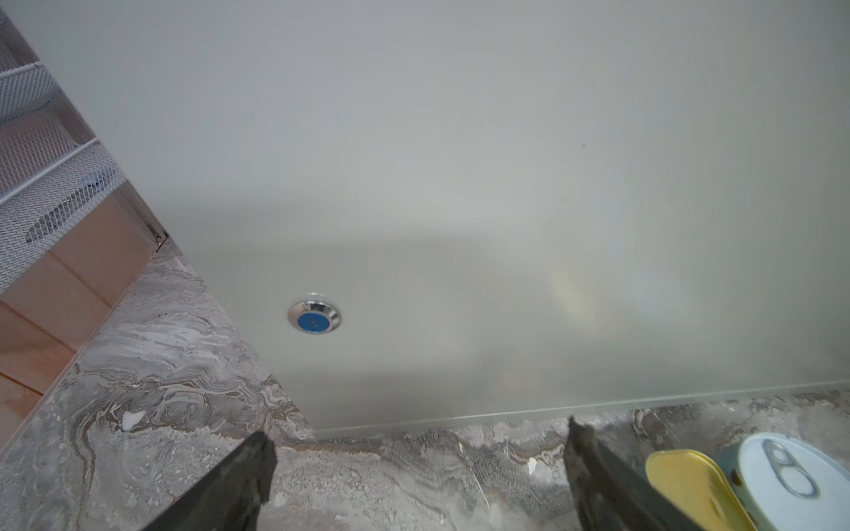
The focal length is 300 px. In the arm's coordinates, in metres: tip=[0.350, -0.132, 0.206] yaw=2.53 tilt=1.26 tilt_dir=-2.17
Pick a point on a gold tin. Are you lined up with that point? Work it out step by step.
Gold tin: at (689, 487)
Spot straight below the gripper: below the image
Offset right in the image: about 0.189 m
Offset up in the image: about 0.016 m
Image right, in the arm's axes = (cos(yaw), sin(yaw)) = (cos(2.53), sin(2.53)) = (-0.819, 0.574)
Image up, in the arm's axes = (-sin(yaw), cos(yaw)) = (-0.574, -0.819)
Move = offset right * image right + offset up * image up = 0.189 * (-0.819, 0.574) + 0.016 * (-0.574, -0.819) = (-0.164, 0.095) m
New position = tip + move = (0.350, -0.132) + (-0.164, 0.095) = (0.186, -0.037) m
Length of the move = sqrt((-0.164)^2 + 0.095^2) = 0.190 m
Lined up (within 0.02 m)? 0.190 >= 0.02, so no
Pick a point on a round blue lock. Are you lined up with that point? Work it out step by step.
Round blue lock: at (314, 315)
Spot straight below the gripper: below the image
Offset right in the image: about -0.051 m
Offset up in the image: about 0.064 m
Image right, in the arm's axes = (cos(yaw), sin(yaw)) = (cos(2.53), sin(2.53)) = (-0.819, 0.574)
Image up, in the arm's axes = (-sin(yaw), cos(yaw)) = (-0.574, -0.819)
Move = offset right * image right + offset up * image up = -0.051 * (-0.819, 0.574) + 0.064 * (-0.574, -0.819) = (0.005, -0.082) m
New position = tip + move = (0.350, -0.132) + (0.005, -0.082) = (0.355, -0.214) m
Length of the move = sqrt(0.005^2 + (-0.082)^2) = 0.082 m
Lined up (within 0.02 m)? 0.082 >= 0.02, so no
